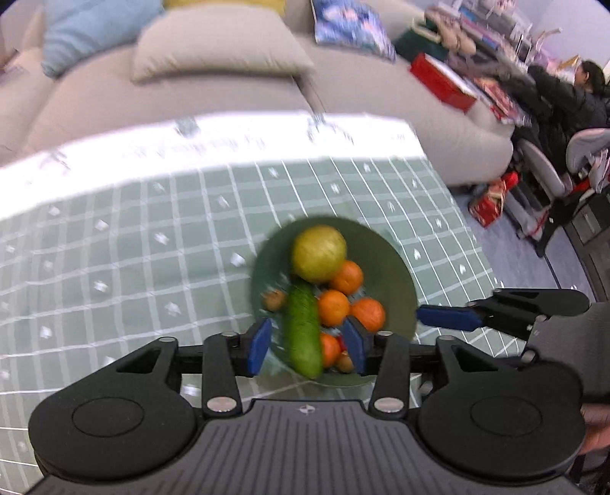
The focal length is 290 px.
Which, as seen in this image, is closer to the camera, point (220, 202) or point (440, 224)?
point (220, 202)

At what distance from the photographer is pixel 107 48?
539 millimetres

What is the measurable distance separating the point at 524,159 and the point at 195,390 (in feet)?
5.781

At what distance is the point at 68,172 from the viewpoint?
35.7 cm

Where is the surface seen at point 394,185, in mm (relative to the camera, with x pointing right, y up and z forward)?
(173, 134, 524)

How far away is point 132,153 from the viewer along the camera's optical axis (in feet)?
1.343

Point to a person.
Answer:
(572, 95)

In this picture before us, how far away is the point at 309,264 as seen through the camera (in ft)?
1.026

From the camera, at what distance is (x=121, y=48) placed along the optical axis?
56.4cm

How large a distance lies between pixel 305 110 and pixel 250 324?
49.6 cm

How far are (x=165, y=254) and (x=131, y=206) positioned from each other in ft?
0.343

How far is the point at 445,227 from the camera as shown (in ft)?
1.659

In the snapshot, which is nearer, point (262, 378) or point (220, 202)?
point (262, 378)

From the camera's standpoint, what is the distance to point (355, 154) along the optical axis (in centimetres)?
54.2

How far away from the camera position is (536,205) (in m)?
1.349

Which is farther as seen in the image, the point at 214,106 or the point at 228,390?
the point at 214,106

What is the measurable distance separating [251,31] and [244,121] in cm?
31.7

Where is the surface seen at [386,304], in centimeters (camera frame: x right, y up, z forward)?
(10.4, -6.6, 35.6)
